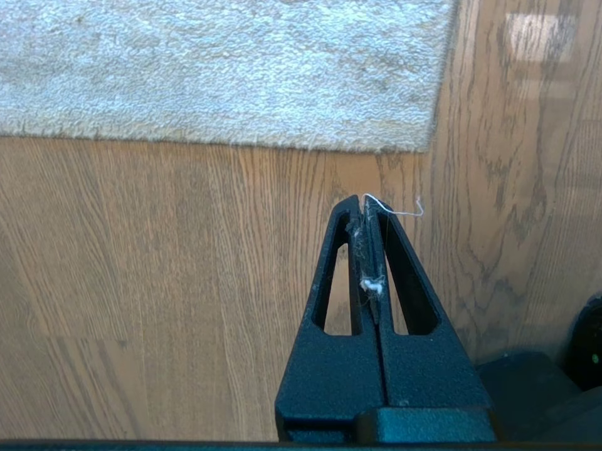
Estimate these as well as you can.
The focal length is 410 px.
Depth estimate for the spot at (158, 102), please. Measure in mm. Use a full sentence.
The estimated depth of the spot at (158, 102) from the camera is 418 mm.
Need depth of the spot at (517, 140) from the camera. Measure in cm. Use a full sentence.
The distance from the camera to the spot at (517, 140) is 41.0 cm.
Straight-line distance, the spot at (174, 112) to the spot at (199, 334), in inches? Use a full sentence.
In the real scene, the spot at (174, 112) and the spot at (199, 334) are separated by 11.7 in, point to point.
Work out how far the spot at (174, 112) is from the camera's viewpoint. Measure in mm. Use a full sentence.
The camera sees the spot at (174, 112) at a depth of 420 mm.
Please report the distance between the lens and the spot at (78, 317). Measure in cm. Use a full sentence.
From where the picture was taken, the spot at (78, 317) is about 57.0 cm away.
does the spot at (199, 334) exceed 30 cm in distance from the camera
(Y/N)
Y
